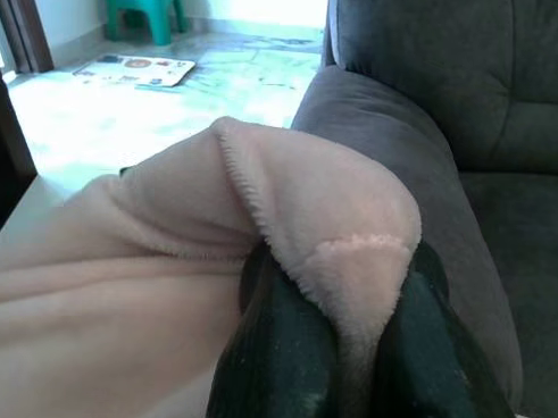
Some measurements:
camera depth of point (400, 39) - 76.8 cm.
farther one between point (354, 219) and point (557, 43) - Point (557, 43).
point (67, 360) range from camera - 10.3 cm.
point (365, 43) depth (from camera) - 79.4 cm.
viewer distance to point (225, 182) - 9.6 cm.
